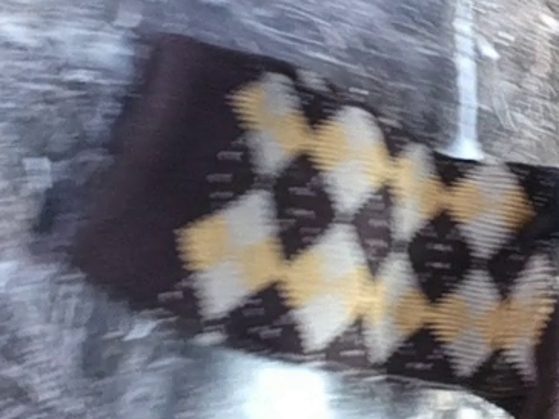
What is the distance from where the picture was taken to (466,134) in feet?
0.640

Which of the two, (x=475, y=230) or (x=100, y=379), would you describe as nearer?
(x=100, y=379)

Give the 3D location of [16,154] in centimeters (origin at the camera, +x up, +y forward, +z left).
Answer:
(1.4, 13.1, 7.1)

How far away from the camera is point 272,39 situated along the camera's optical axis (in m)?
0.168

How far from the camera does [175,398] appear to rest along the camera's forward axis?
0.446 feet

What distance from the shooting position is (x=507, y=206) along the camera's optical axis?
158mm

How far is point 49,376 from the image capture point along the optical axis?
0.407 ft

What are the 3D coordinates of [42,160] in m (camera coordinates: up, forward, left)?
(0.013, 0.133, 0.064)

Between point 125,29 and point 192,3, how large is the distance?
2.4 centimetres

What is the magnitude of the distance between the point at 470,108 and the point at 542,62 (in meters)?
0.066

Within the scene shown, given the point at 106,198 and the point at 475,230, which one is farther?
the point at 475,230

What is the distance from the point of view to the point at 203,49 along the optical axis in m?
0.145

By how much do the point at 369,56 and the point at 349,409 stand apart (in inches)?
4.77

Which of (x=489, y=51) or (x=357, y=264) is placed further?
(x=489, y=51)

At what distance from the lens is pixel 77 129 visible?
0.455ft

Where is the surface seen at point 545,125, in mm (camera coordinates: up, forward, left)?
(39, 218, -122)

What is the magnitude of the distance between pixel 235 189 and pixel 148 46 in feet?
0.177

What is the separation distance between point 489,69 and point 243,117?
125 mm

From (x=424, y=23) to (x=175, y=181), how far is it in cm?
12.6

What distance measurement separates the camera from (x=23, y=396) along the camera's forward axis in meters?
0.120

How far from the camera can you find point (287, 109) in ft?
0.487

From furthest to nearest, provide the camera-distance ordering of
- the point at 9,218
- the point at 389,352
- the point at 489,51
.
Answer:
the point at 489,51, the point at 389,352, the point at 9,218

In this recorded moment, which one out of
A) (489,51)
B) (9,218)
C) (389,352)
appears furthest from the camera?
(489,51)
